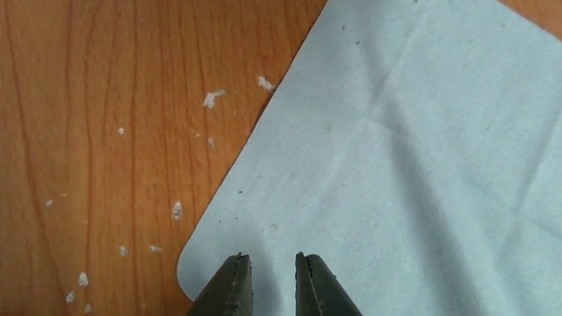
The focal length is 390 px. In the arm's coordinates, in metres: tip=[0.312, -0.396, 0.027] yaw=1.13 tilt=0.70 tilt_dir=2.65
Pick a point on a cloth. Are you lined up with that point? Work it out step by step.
Cloth: pixel (417, 152)
Going straight down, the gripper lands at: (271, 275)
Error right in the image ≈ 0.045 m
Error up in the image ≈ 0.036 m
Image right, in the arm's axes = (cos(yaw), sin(yaw)) = (cos(1.13), sin(1.13)) = (0.427, 0.904)
Image up, in the arm's axes = (-sin(yaw), cos(yaw)) = (-0.904, 0.427)
Move = error right × image right + error up × image up = 0.045 × (0.427, 0.904) + 0.036 × (-0.904, 0.427) = (-0.013, 0.056) m
Goal = tip + move = (0.312, -0.396) + (-0.013, 0.056) = (0.299, -0.340) m
Length of the move = √((-0.013)² + 0.056²) = 0.057 m
Lined up (within 0.02 m)? 0.057 ≥ 0.02, so no
